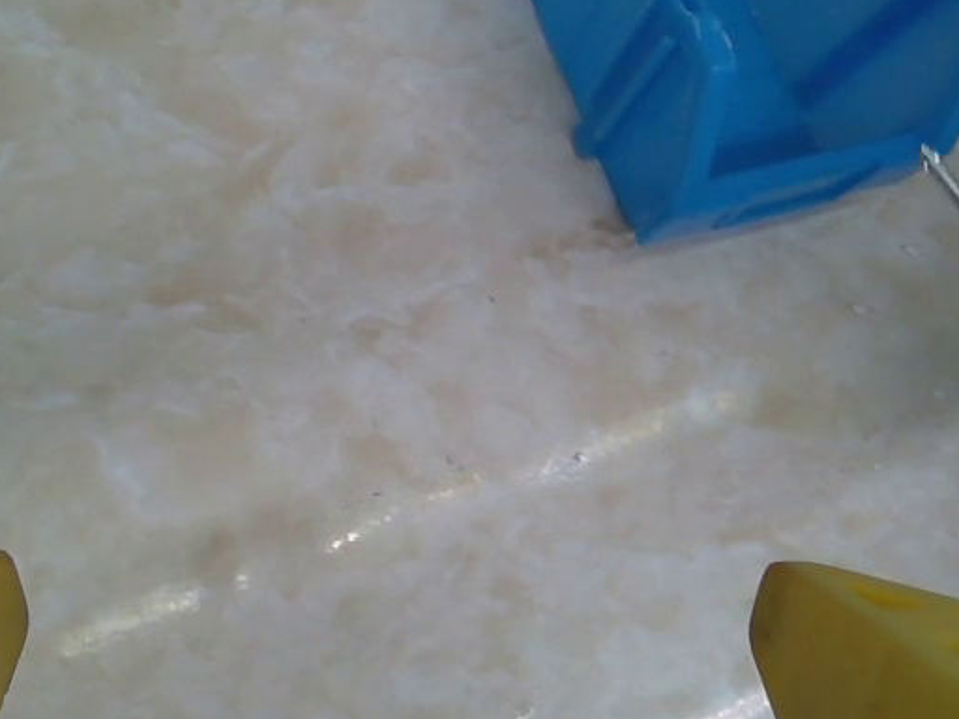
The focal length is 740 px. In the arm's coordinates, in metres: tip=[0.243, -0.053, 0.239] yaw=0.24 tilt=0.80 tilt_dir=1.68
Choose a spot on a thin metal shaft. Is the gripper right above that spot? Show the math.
Thin metal shaft: pixel (929, 156)
Going straight down, the gripper lands at: (311, 586)
Offset right in the image ≈ 0.281 m
Offset up in the image ≈ 0.193 m
Image right, in the arm's axes = (cos(yaw), sin(yaw)) = (cos(0.24), sin(0.24)) = (0.971, 0.238)
Image up, in the arm's axes = (-sin(yaw), cos(yaw)) = (-0.238, 0.971)
Move = offset right × image right + offset up × image up = 0.281 × (0.971, 0.238) + 0.193 × (-0.238, 0.971) = (0.227, 0.254) m
New position = tip + move = (0.243, -0.053) + (0.227, 0.254) = (0.470, 0.201) m
Length of the move = √(0.227² + 0.254²) = 0.341 m
Lined up (within 0.02 m)? 0.341 ≥ 0.02, so no
